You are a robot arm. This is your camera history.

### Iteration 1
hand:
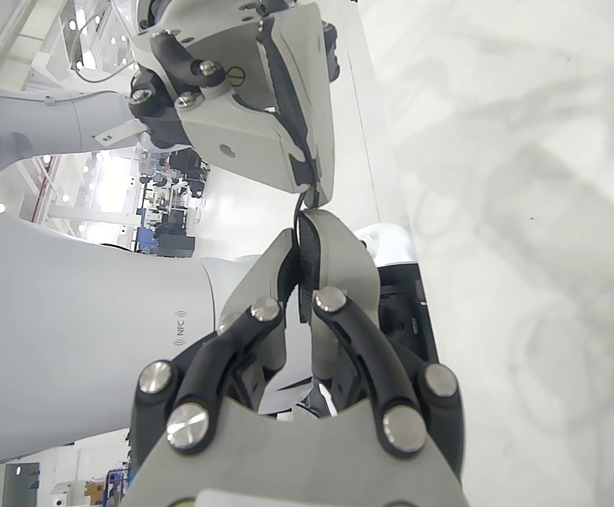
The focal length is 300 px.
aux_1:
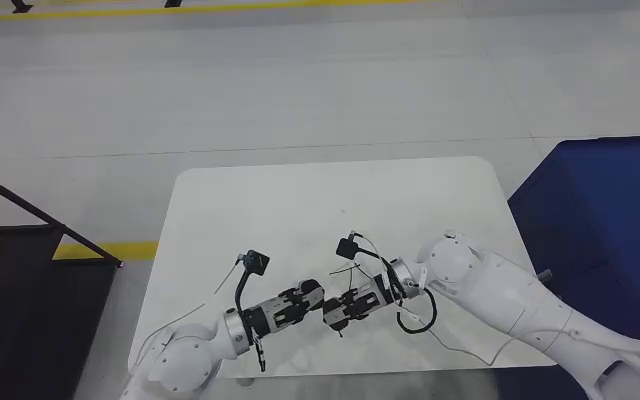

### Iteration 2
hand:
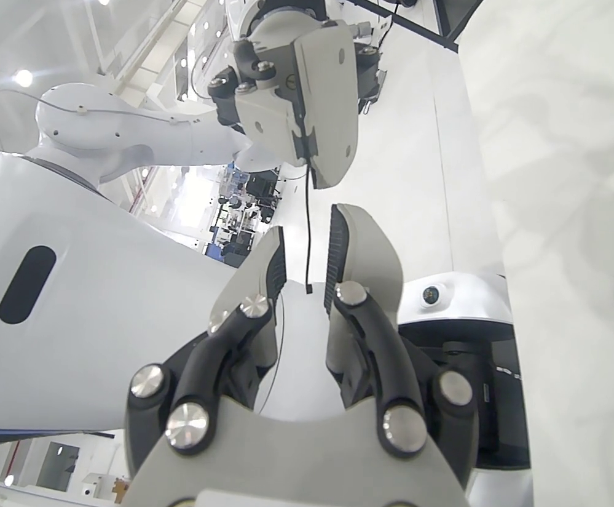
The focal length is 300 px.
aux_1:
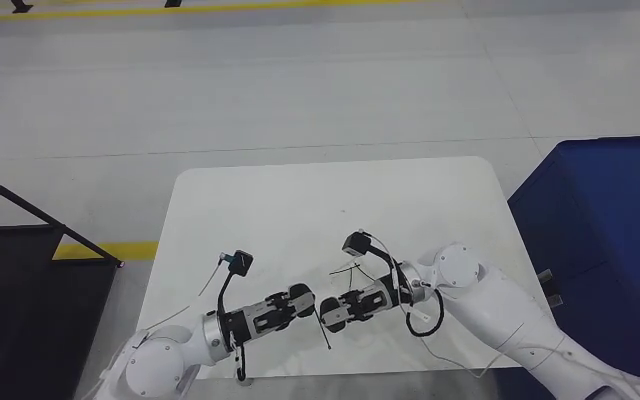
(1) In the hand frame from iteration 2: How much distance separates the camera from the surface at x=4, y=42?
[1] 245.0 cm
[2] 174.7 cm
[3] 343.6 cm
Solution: 1
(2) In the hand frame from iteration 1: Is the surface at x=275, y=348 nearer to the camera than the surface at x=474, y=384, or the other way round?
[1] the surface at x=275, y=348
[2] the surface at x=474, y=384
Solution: 1
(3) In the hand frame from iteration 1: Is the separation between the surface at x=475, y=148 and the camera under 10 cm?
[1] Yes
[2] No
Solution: 2
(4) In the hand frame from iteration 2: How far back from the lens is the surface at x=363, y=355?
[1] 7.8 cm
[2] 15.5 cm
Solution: 1
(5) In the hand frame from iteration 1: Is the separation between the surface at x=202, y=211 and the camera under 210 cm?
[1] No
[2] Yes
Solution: 1
